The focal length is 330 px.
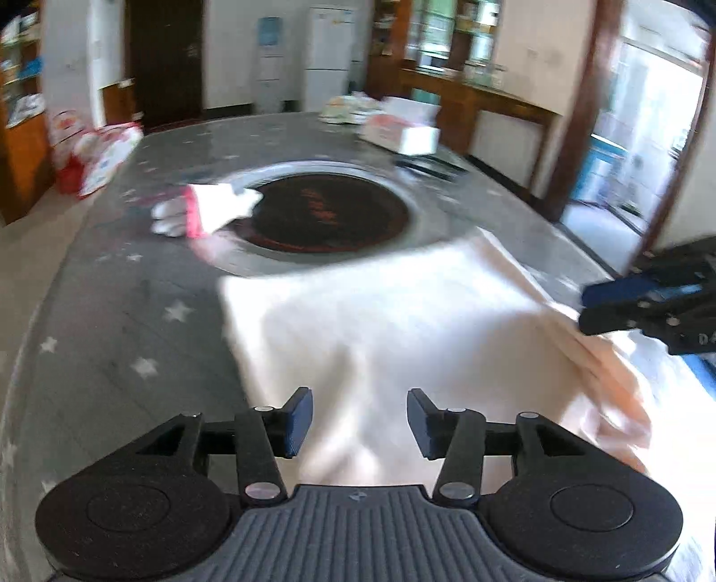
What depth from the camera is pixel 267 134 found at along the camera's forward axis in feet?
2.028

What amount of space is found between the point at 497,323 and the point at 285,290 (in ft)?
0.598

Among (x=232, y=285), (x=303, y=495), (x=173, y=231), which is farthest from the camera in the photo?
(x=173, y=231)

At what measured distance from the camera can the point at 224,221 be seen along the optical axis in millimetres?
339

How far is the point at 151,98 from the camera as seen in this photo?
109.89 inches

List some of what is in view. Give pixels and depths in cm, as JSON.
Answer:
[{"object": "grey desk", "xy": [112, 340], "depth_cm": 21.8}]

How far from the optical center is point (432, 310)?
27.3cm

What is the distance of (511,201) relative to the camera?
0.489 m

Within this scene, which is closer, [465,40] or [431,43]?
[465,40]

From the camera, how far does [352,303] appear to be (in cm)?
26.7

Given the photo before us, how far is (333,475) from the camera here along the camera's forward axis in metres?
0.168

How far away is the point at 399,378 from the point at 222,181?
1.297ft

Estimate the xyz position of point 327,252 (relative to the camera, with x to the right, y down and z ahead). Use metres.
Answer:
(-0.033, -0.062, 0.328)

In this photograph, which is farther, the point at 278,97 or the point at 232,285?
the point at 278,97

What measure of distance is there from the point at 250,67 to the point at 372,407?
4.347 metres

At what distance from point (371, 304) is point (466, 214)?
24.4cm

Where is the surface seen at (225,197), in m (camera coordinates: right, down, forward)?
(-0.151, -0.131, 0.335)

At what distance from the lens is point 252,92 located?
10.678ft
